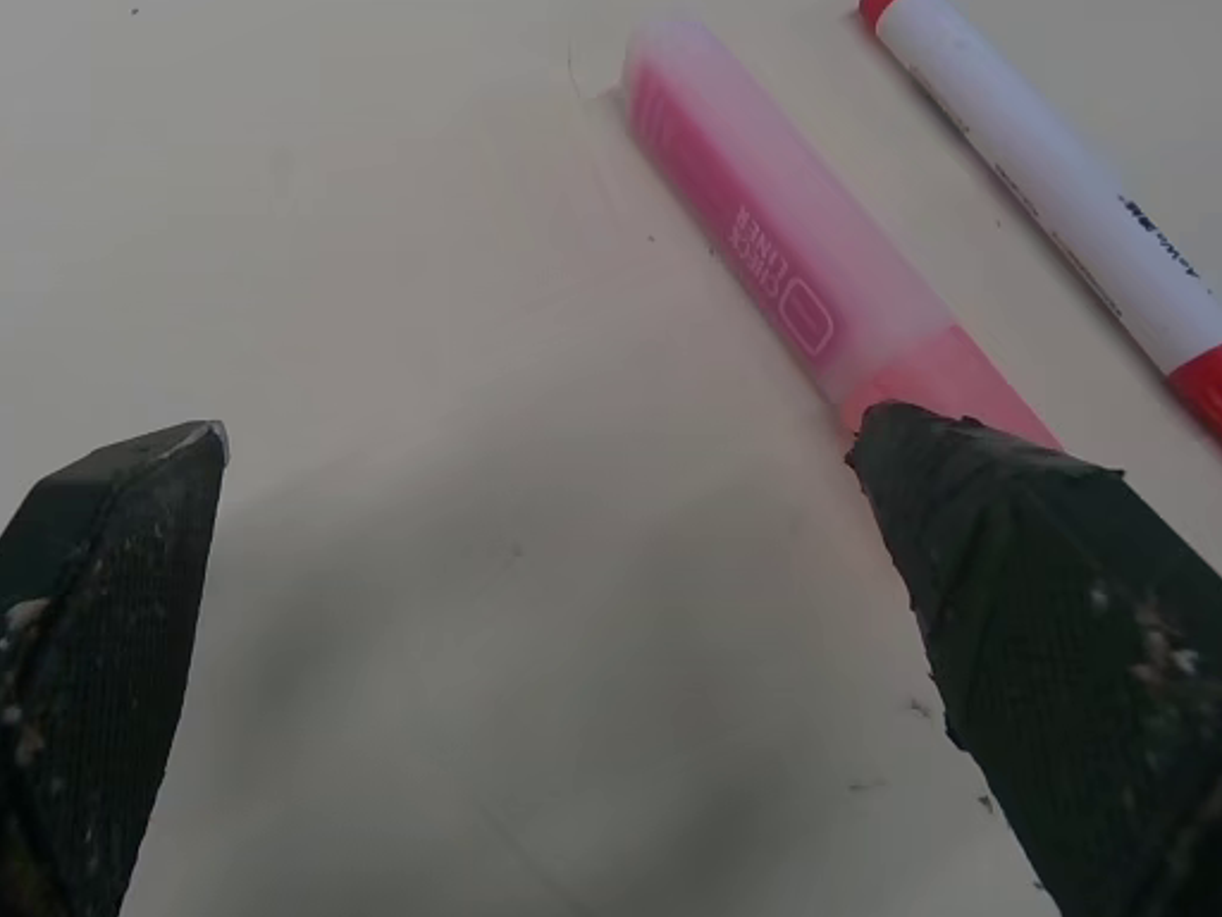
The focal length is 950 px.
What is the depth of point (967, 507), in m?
0.081
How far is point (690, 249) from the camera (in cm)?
16.6
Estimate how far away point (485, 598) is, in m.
0.132
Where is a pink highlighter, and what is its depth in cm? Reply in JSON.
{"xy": [867, 328], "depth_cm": 14.0}
